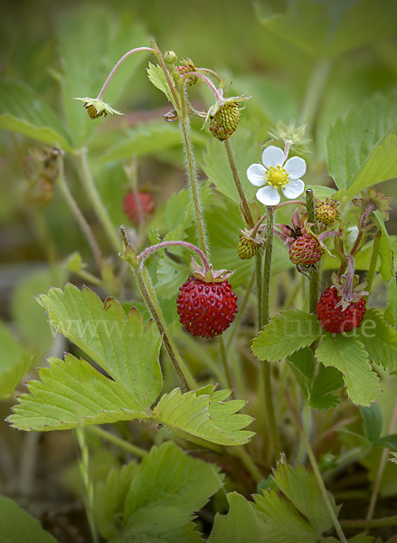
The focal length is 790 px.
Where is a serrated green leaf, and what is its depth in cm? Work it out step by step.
Pixel: (73, 399)
Opposite edges: (19, 401), (144, 404)
Size in pixels = √((144 - 19)² + (404 - 401)²) = 125 px
Real size ≈ 2.8 cm
Depth = focal length × real size / size in pixels = 790 × 2.8 / 125 = 17.7 cm
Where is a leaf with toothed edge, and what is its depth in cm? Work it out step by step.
Pixel: (109, 338)
Opposite edges: (50, 289), (162, 383)
Size in pixels = √((162 - 50)² + (383 - 289)²) = 146 px
Real size ≈ 3.4 cm
Depth = focal length × real size / size in pixels = 790 × 3.4 / 146 = 18.4 cm
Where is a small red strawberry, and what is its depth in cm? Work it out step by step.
Pixel: (206, 303)
Opposite edges: (205, 337), (210, 268)
Size in pixels = √((210 - 205)² + (337 - 268)²) = 69 px
Real size ≈ 1.5 cm
Depth = focal length × real size / size in pixels = 790 × 1.5 / 69 = 17.2 cm
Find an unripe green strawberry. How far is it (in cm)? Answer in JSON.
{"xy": [225, 120], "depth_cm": 16.3}
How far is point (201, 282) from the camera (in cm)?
17.6
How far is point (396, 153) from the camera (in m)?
0.172
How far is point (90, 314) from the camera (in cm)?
18.2
